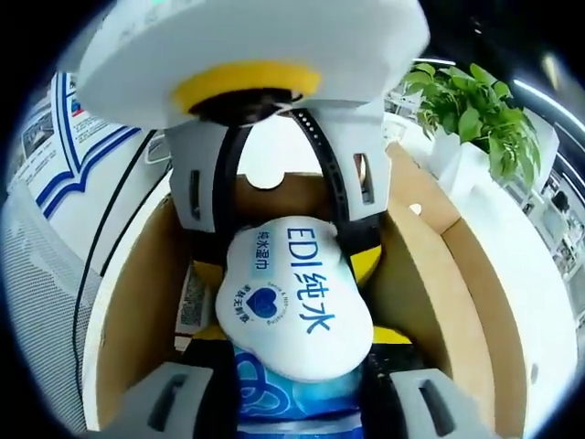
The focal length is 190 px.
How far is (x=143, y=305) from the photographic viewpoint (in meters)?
0.081

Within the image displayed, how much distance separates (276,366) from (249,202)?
0.376 ft

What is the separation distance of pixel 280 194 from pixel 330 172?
0.066m

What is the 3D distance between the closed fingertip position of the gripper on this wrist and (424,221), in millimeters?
151

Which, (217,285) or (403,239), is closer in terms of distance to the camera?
(403,239)

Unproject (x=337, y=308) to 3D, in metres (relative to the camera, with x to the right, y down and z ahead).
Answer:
(0.016, 0.032, 0.080)

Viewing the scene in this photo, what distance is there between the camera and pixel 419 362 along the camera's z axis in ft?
0.179

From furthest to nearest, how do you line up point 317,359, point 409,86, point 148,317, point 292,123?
1. point 292,123
2. point 409,86
3. point 148,317
4. point 317,359

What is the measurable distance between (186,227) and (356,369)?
0.109m

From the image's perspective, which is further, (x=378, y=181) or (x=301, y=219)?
(x=301, y=219)

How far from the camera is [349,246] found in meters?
0.103

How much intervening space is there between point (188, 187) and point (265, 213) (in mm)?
75

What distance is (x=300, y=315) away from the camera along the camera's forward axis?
0.249 feet

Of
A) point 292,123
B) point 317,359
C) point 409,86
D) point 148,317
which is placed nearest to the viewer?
point 317,359

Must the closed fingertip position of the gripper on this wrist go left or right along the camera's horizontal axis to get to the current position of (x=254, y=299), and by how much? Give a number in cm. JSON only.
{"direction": "left", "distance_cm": 3.2}

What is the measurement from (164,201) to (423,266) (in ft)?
0.555

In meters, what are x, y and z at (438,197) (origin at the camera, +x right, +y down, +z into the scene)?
(0.142, -0.039, 0.161)

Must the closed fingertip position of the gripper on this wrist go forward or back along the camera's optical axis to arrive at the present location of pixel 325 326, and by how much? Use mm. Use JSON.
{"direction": "back", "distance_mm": 55}

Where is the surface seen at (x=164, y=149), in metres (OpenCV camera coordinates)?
(-1.237, -0.775, 1.294)

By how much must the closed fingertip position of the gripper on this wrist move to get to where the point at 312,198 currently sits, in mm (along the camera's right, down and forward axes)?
(-3, -83, 17)

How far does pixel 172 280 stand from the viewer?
0.117m

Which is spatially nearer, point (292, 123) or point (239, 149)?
point (239, 149)

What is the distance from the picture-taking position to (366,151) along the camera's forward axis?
0.245ft

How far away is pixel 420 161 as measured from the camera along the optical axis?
1.421 feet

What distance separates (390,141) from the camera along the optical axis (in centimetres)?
43.4

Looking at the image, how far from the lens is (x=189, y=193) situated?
8.2 cm

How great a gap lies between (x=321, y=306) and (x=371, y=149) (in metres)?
0.072
